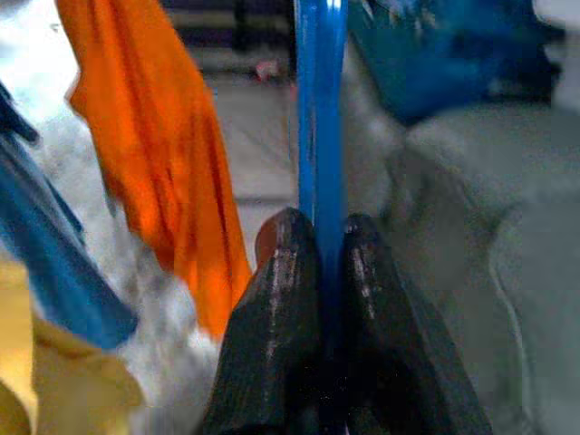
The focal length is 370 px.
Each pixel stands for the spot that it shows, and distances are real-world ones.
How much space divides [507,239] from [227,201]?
0.913ft

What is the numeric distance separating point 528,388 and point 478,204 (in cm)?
19.0

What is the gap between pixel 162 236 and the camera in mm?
512

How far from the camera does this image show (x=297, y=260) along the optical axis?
0.069 metres

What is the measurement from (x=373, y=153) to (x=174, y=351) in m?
0.554

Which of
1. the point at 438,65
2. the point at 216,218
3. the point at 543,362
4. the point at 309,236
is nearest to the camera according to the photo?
the point at 309,236

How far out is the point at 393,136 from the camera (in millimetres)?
597

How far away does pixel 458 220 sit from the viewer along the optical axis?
457 mm

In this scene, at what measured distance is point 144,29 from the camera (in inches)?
13.10

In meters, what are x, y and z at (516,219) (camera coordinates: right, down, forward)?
(0.222, 0.006, 0.362)

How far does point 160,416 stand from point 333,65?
762mm

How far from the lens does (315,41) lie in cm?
7.8

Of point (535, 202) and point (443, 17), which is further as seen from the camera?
point (443, 17)

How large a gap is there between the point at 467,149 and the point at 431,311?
40.9cm

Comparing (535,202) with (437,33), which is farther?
(437,33)

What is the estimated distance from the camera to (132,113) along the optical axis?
1.328 feet

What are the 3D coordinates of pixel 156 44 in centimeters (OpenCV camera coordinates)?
(-12.5, -15.5, 33.6)

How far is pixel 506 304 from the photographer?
0.345 m

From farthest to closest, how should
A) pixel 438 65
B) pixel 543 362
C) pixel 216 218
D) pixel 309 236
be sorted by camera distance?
pixel 438 65 > pixel 216 218 > pixel 543 362 > pixel 309 236

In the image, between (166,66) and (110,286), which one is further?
(110,286)

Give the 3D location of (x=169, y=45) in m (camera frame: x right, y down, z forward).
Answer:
(-0.111, -0.151, 0.330)

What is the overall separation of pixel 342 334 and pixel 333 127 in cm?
4.3

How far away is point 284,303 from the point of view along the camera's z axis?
6.1cm
